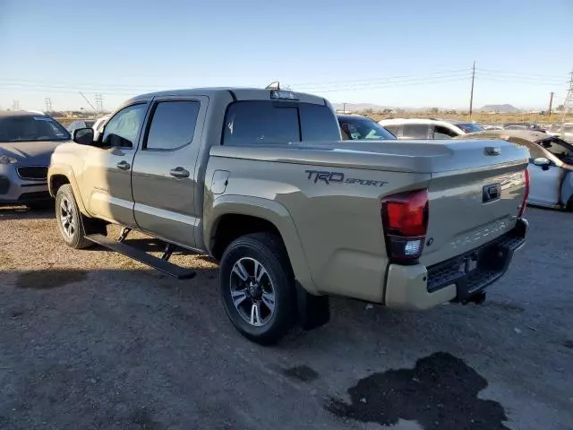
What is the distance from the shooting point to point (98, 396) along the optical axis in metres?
2.94

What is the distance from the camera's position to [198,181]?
12.5 ft

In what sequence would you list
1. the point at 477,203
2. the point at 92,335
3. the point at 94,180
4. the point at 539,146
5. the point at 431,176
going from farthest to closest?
1. the point at 539,146
2. the point at 94,180
3. the point at 92,335
4. the point at 477,203
5. the point at 431,176

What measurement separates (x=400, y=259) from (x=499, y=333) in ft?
5.93

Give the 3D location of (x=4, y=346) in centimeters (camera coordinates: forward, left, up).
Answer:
(355, 220, -102)

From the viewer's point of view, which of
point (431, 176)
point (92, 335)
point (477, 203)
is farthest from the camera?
point (92, 335)

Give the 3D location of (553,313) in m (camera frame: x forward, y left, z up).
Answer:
(4.21, -2.47, -0.92)

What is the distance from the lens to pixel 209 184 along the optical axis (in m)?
3.71

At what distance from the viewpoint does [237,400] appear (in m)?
2.92

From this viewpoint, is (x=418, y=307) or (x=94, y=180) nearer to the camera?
(x=418, y=307)

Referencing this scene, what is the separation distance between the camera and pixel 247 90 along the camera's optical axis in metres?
4.10

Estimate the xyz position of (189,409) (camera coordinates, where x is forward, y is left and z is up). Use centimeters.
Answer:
(282, 60, -121)

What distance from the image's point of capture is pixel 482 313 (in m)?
4.24

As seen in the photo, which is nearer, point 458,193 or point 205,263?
point 458,193

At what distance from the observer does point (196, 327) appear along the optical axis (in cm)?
393

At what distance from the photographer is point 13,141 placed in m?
8.73

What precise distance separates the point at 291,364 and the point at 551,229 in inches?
230

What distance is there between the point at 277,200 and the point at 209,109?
1.21 metres

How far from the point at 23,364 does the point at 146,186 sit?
185cm

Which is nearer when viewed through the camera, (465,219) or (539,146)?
(465,219)

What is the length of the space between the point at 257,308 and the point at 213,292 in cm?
120

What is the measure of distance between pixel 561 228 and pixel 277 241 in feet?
19.7

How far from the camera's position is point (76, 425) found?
266 centimetres
